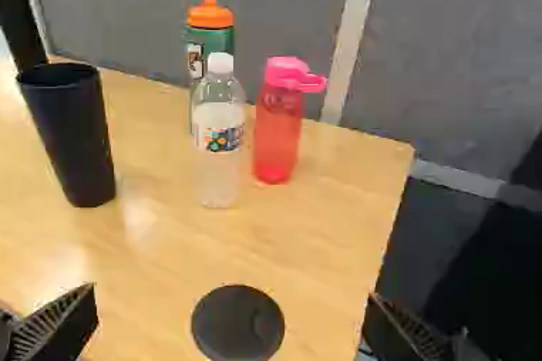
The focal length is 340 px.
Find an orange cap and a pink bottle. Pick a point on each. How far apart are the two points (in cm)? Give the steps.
Orange cap: pixel (208, 14), depth: about 49.6 cm
Pink bottle: pixel (288, 78), depth: about 43.2 cm
Offset across the image: about 16.0 cm
Depth offset = 49.6 - 43.2 = 6.4 cm
Distance = sqrt(offset across the image^2 + depth offset^2) = sqrt(16.0^2 + 6.4^2) = 17.2 cm
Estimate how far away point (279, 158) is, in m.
0.500
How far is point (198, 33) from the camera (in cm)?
50.8
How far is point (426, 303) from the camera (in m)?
0.856
